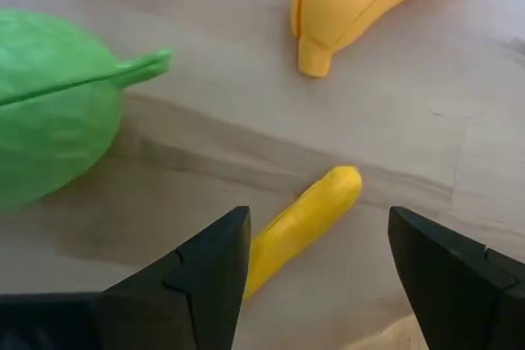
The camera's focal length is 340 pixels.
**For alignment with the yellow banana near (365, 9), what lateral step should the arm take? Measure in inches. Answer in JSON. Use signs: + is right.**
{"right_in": 0.6}

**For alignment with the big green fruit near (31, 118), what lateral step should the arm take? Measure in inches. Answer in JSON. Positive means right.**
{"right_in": -2.9}

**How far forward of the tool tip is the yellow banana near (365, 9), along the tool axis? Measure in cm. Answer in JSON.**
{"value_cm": 3.7}

